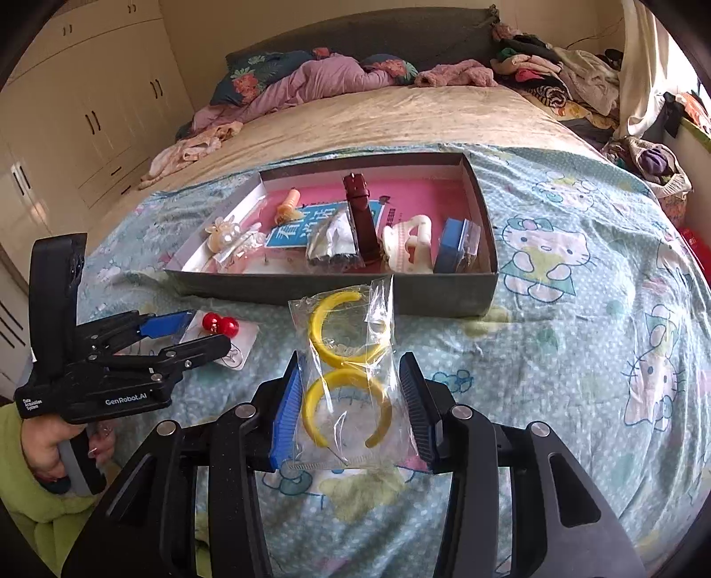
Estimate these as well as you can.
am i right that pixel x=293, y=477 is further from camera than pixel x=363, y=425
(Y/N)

Y.

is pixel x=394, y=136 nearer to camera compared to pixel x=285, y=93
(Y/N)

Y.

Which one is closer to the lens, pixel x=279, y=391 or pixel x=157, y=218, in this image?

Pixel x=279, y=391.

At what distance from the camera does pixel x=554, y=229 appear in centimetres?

21.5 centimetres.

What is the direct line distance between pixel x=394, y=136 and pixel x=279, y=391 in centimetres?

54.9 centimetres.

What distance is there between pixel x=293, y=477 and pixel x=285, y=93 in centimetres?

164.9 centimetres.

